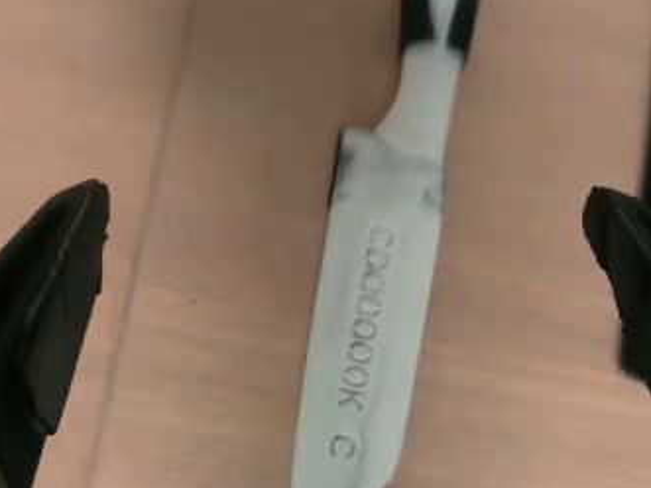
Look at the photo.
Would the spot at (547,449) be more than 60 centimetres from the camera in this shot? No
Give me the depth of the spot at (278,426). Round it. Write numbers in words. Twenty-six centimetres
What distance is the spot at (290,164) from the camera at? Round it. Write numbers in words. Twenty-seven centimetres
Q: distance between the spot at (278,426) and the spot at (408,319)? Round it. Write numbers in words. Seven centimetres
